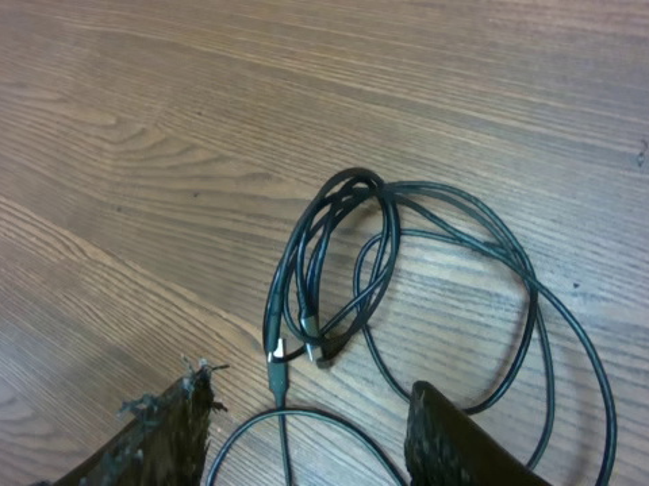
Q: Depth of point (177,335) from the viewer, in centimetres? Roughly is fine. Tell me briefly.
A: The depth of point (177,335) is 37 cm.
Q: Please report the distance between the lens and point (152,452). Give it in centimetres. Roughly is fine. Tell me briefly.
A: Point (152,452) lies at roughly 6 cm from the camera.
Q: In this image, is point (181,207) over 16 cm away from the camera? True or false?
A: true
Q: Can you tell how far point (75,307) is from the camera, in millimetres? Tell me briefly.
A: The camera is separated from point (75,307) by 401 mm.
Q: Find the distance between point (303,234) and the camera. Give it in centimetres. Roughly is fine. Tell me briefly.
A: In this image, the depth of point (303,234) is roughly 27 cm.
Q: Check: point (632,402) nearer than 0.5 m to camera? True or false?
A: true
